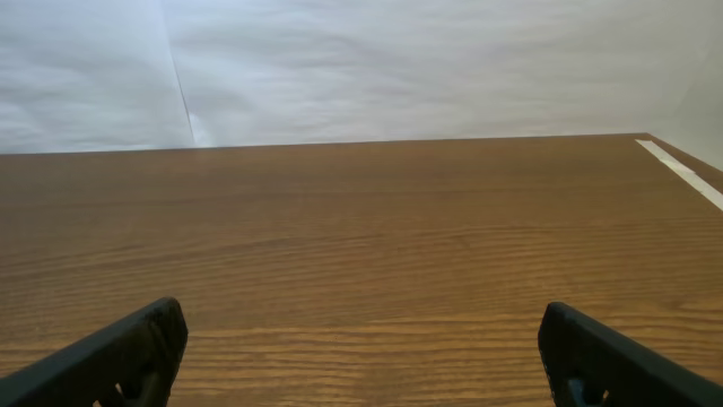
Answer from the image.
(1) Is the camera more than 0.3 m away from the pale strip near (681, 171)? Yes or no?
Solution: Yes.
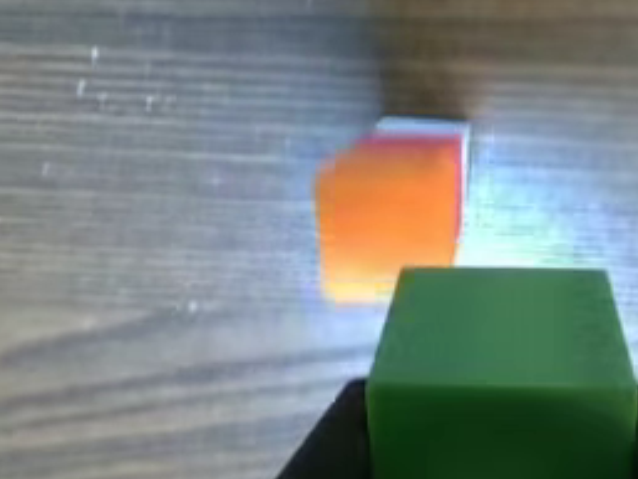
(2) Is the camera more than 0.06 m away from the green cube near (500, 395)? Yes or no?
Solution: Yes.
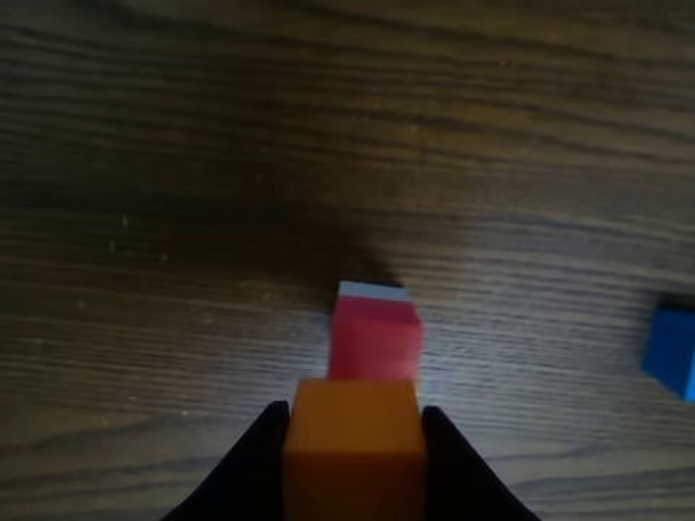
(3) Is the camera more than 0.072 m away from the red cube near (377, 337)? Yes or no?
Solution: Yes.
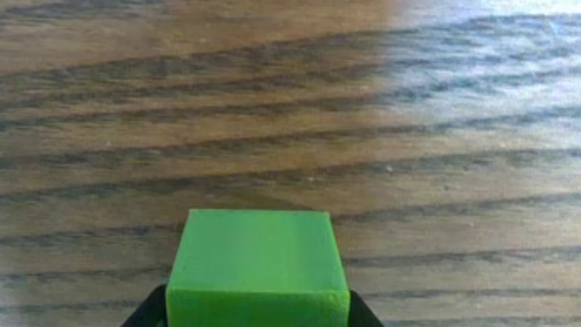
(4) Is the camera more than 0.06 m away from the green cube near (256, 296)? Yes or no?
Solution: Yes.
